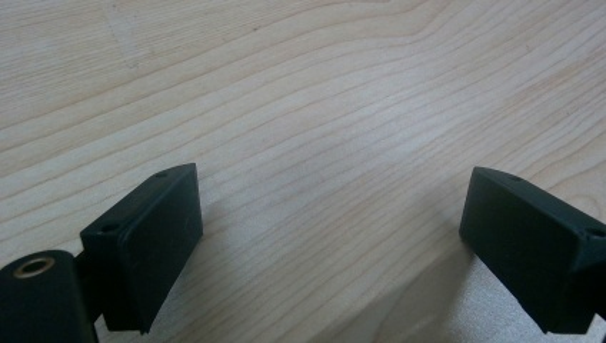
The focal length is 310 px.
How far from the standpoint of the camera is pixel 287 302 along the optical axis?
0.316ft

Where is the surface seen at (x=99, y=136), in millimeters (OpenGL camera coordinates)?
(-79, 14, -119)

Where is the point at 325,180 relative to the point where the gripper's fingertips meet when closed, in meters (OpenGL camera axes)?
(-0.002, 0.004, 0.001)

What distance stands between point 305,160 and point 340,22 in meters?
0.074

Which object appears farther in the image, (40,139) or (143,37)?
(143,37)

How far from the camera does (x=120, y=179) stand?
0.369 ft

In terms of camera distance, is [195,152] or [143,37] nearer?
[195,152]

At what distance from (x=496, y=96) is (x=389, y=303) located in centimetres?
9.5

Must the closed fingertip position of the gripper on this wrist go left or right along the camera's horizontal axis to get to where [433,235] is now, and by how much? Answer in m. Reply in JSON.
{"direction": "right", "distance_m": 0.035}

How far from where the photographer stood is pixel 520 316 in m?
0.096

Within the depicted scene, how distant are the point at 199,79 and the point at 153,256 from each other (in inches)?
3.39

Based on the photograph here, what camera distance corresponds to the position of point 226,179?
113mm

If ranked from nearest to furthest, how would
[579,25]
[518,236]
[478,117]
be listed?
[518,236] → [478,117] → [579,25]

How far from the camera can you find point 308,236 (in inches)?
4.10

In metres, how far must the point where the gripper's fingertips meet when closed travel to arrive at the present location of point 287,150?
0.022

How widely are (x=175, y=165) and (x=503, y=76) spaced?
0.458 feet

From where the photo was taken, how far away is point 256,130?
0.395 ft

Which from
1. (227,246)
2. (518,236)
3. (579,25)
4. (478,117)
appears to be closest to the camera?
(518,236)

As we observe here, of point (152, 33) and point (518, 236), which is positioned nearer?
point (518, 236)

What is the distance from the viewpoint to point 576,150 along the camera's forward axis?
11.7 cm

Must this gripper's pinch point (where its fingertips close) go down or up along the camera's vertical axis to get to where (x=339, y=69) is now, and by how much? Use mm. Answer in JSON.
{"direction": "up", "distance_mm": 51}

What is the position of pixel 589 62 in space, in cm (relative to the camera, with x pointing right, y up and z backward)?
(12.6, 4.8, -13.5)

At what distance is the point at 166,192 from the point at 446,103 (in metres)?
0.110

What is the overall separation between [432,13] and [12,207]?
19.0cm

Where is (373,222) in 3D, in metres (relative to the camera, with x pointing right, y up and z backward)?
(0.024, -0.017, -0.106)

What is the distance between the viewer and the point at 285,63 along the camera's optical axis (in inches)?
5.29

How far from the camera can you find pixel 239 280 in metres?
0.099
